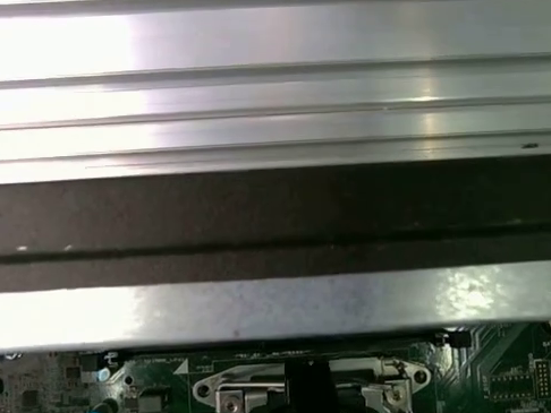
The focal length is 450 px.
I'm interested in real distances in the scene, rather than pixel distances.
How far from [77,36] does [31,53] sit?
0.03 metres

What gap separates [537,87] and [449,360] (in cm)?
15.0

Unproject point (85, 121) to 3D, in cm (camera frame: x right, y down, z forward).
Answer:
(-9.7, -4.4, 23.1)

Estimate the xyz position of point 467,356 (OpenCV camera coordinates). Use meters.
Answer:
(0.084, 0.066, 0.195)

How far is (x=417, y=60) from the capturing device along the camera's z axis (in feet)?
0.76

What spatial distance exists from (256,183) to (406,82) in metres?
0.21

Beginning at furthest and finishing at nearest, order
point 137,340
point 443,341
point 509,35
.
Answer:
point 509,35, point 443,341, point 137,340

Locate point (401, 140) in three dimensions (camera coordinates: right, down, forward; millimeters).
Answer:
(67, -35, 237)

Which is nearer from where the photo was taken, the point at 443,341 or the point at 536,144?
the point at 443,341

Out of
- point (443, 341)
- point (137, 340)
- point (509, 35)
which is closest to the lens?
point (137, 340)

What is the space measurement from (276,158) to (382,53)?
77 mm

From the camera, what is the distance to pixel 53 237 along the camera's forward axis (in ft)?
0.16

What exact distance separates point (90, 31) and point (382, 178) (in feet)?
0.74

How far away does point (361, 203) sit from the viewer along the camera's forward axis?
4.8 centimetres

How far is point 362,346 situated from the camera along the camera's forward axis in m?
0.19

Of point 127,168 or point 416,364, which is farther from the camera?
point 127,168

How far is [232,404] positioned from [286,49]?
17.1cm

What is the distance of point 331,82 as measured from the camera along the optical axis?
9.15 inches

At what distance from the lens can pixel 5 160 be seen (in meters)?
0.23

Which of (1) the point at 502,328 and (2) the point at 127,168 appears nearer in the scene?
(1) the point at 502,328

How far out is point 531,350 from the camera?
7.68 inches

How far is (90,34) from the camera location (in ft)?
0.75

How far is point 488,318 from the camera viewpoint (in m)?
0.05
